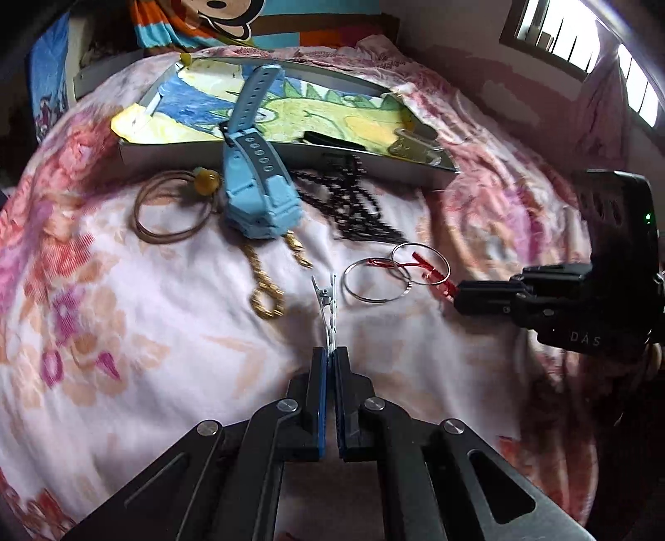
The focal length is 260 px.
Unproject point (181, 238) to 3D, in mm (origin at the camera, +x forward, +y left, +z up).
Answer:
(142, 94, 33)

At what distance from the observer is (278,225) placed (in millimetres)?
149

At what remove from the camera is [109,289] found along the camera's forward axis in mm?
95

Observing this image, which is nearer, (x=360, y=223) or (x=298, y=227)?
(x=298, y=227)

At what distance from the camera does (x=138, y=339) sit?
0.092m

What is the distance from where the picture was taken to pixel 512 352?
0.398 feet

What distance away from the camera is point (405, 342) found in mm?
122

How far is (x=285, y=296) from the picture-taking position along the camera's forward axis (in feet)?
0.480

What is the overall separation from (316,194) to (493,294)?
151 millimetres

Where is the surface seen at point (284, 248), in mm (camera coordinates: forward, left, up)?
(163, 29, 27)

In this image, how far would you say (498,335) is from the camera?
132mm

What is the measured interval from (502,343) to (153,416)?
0.621 ft

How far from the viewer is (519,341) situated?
128mm

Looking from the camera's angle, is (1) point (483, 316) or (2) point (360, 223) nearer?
(1) point (483, 316)

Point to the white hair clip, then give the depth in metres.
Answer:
(325, 308), 0.143 metres

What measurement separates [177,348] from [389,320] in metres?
0.109

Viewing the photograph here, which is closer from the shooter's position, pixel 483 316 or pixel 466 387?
pixel 466 387

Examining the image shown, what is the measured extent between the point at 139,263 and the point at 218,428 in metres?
0.110
